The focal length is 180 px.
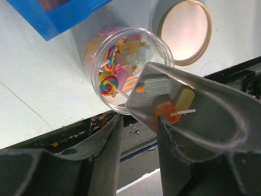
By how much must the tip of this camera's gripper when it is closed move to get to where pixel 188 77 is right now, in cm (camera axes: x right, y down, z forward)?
(4.8, -3.7, 1.4)

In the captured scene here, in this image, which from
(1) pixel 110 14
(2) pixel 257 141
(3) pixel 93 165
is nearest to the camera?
(3) pixel 93 165

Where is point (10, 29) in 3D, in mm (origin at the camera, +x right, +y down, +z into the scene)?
(-111, -63, 167)

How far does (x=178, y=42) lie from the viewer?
238mm

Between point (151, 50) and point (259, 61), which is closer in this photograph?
point (151, 50)

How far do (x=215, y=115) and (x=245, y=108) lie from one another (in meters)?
0.03

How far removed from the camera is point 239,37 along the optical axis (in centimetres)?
28.6

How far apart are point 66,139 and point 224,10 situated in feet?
0.97

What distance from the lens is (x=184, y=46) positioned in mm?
244

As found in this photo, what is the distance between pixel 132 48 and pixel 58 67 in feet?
0.27

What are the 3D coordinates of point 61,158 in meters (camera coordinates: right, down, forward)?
(-0.016, 0.014, 0.042)

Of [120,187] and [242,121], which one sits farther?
[120,187]

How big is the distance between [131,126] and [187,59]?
0.426 ft

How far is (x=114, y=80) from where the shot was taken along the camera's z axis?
0.18 metres

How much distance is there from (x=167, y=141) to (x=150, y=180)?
0.886 ft

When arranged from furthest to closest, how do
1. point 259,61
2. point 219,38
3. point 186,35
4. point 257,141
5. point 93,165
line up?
point 259,61, point 219,38, point 186,35, point 257,141, point 93,165

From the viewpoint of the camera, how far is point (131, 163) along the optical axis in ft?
0.96

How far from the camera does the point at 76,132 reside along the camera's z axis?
0.795ft

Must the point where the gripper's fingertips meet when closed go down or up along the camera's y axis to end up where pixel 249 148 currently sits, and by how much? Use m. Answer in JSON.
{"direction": "down", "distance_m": 0.031}

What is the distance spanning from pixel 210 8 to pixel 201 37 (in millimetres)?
41

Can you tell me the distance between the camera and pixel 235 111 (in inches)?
6.58

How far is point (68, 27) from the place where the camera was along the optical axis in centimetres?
13.5

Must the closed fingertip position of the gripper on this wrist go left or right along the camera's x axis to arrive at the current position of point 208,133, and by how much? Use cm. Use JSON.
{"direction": "right", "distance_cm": 7.5}

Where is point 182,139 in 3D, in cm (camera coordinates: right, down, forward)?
(2.8, 2.2, 9.2)

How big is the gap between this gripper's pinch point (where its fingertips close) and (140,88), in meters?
0.04

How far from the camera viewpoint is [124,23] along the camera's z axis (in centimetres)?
20.4

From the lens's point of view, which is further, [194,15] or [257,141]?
[194,15]
